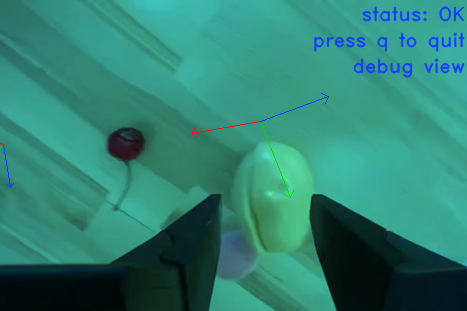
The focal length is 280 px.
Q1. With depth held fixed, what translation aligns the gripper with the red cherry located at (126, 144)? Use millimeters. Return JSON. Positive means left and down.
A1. {"left_mm": 77, "down_mm": -10}

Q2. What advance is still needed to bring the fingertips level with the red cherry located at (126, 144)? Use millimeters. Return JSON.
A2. {"estimate_mm": 54}

